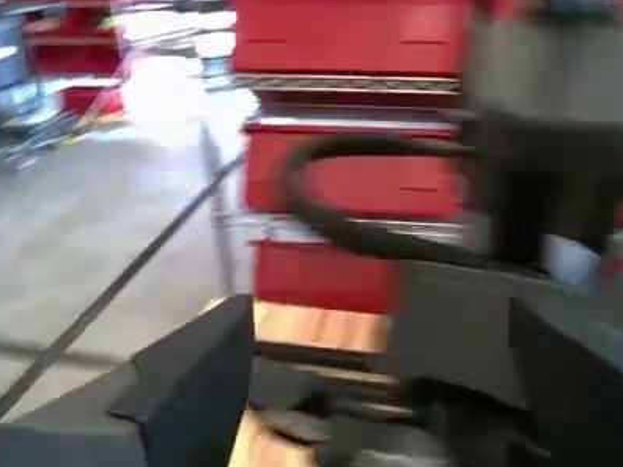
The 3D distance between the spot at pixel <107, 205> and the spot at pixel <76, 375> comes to 1.4 m.
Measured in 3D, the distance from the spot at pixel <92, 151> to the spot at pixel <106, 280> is 1.9 m.
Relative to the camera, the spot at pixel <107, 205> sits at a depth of 2.9 m.
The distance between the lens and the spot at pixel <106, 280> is 2.2 m.
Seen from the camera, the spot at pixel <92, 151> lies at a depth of 3.8 m.
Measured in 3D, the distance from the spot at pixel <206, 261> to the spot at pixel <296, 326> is 1.6 m.
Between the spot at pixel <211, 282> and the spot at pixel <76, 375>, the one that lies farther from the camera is the spot at pixel <211, 282>.
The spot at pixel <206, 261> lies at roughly 2.3 m from the camera.
